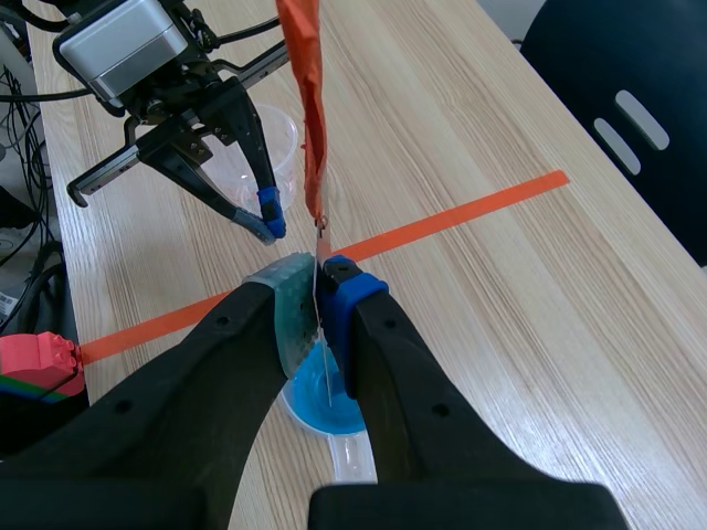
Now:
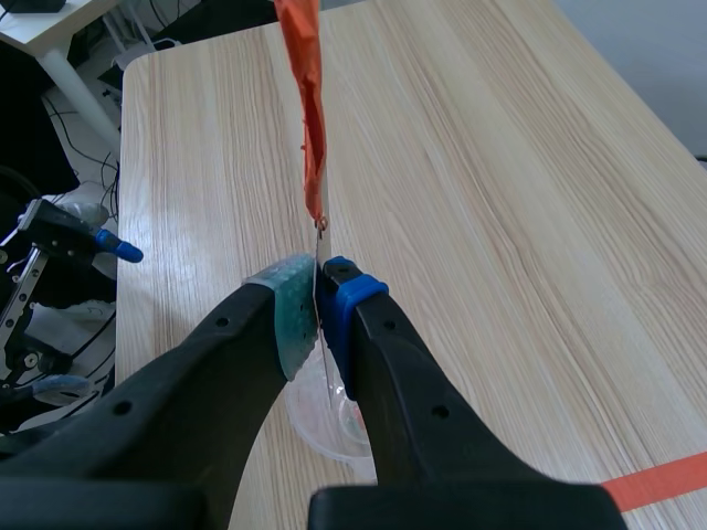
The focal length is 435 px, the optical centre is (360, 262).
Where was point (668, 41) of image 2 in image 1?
out of view
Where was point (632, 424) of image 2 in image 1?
[447, 189]
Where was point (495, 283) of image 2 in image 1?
[355, 113]
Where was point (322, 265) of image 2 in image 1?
on the gripper
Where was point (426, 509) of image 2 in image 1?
on the gripper
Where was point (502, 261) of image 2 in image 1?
[360, 99]
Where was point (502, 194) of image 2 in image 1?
[360, 56]
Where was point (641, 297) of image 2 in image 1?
[456, 115]
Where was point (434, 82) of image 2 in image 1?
out of view
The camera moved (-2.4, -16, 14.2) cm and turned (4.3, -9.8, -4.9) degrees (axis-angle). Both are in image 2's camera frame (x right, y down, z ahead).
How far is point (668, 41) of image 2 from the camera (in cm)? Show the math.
Same point in image 1: out of view, so can't triangulate
Estimated depth ≈ 76.0 cm
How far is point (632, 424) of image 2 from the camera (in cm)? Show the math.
Same point in image 1: (447, 189)
Lens distortion: small
Corrected for the turn = (447, 189) rotated by (-4.3, 9.8, 4.9) degrees = (532, 231)
Disparity in y = 231 − 424 = -193 px
Pixels from centre = 231 − 262 = -31 px
Depth = (focal length × move down − pixels from centre × move ahead) ÷ disparity = (435 × (-16) − (-31) × 14.2) ÷ (-193) = (-6960 − (-440.2)) ÷ (-193) = -6519.8 ÷ (-193) = 33.8 cm
